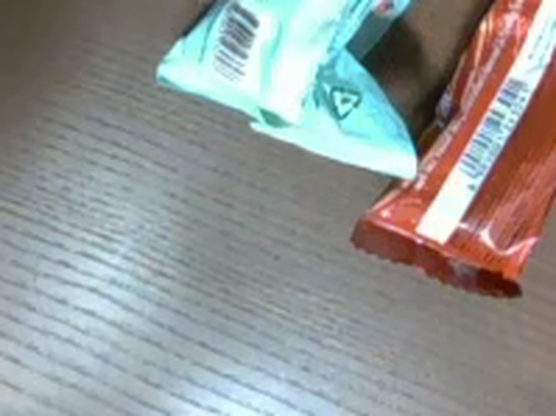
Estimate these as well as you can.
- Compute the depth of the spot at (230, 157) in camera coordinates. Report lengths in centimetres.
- Roughly 30.4 cm.
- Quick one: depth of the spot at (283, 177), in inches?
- Roughly 12.0 in.
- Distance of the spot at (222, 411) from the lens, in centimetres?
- Roughly 32.8 cm.
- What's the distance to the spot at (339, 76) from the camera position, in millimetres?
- Roughly 254 mm.
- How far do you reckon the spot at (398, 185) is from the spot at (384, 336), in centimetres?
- Roughly 6.4 cm.
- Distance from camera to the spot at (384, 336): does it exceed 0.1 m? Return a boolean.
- True
